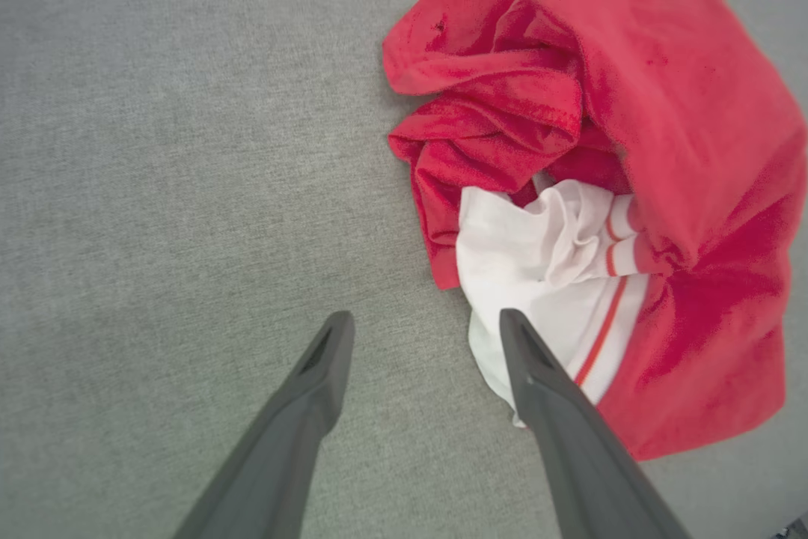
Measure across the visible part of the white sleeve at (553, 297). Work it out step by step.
Real span ≈ 8.0 cm
Edge pixels: (472, 311), (647, 283)
Span in pixels = √((647 − 472)² + (311 − 283)²) = 177 px
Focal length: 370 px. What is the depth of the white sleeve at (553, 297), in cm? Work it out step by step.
Depth = focal length × real span ÷ span in pixels = 370 × 8.0 ÷ 177 = 16.7 cm
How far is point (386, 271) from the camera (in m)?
0.17
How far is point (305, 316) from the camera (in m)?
0.17
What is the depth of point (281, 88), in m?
0.18
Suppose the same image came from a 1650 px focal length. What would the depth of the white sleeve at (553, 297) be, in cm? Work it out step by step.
Depth = focal length × real span ÷ span in pixels = 1650 × 8.0 ÷ 177 = 74.6 cm
